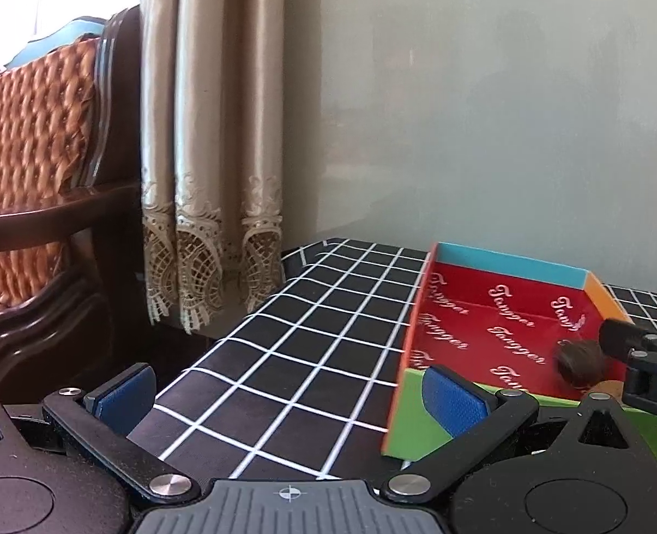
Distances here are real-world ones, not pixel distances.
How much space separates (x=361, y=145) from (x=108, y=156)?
15.89 inches

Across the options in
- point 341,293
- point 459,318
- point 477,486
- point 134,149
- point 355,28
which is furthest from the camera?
point 134,149

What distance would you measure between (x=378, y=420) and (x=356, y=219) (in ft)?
1.436

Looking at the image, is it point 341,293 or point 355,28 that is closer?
point 341,293

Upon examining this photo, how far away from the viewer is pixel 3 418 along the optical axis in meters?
0.064

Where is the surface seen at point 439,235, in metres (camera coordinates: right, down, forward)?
(0.168, -0.048, 0.603)

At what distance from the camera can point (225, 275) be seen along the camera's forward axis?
0.609 metres

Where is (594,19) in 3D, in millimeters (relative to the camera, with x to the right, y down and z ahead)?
(405, -362, 423)

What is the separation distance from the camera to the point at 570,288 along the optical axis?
14.22 inches

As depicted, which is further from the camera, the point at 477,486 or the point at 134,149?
the point at 134,149

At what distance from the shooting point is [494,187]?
555 mm

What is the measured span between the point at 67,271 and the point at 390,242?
0.523 metres

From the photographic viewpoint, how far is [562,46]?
45.7 centimetres

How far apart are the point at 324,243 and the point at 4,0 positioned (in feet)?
4.874

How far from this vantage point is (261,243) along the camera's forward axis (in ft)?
1.980

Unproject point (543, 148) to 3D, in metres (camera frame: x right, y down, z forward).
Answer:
(0.315, -0.169, 0.515)

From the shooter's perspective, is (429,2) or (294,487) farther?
(429,2)

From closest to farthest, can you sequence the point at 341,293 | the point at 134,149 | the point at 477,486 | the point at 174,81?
1. the point at 477,486
2. the point at 341,293
3. the point at 174,81
4. the point at 134,149

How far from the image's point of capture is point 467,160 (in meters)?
0.557

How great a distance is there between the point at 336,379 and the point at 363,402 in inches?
1.16

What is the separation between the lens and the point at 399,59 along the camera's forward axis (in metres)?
0.544

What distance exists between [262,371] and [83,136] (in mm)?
536

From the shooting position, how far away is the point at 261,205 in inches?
23.15
